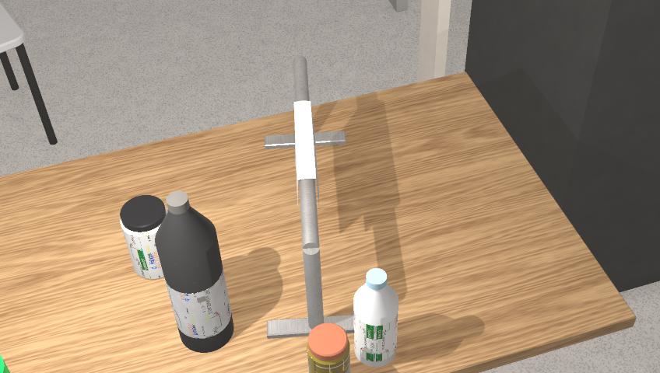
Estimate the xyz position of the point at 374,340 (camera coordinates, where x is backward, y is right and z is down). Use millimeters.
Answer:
(-1290, 67, 232)

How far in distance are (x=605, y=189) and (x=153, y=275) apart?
1.209 m

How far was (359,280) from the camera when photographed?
146.2 cm

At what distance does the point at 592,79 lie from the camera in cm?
185.0

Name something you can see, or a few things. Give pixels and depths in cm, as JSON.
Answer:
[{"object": "bottle", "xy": [194, 276], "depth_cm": 123.1}]

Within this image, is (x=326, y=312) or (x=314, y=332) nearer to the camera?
(x=314, y=332)

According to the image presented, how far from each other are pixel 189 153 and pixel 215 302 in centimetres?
47.8

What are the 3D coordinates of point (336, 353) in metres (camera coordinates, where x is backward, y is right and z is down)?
(-1.214, 0.009, 0.237)

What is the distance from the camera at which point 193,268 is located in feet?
4.000

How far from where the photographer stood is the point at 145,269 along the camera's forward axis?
1452 mm

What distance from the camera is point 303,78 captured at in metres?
1.511

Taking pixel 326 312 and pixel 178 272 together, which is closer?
pixel 178 272

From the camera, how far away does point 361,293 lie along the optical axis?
1256 mm

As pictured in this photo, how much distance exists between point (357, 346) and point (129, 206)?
43.7 cm

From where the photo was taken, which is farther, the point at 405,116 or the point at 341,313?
the point at 405,116

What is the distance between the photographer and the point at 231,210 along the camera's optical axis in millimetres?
1583

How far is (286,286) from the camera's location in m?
1.457

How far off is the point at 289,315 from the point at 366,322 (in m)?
0.194
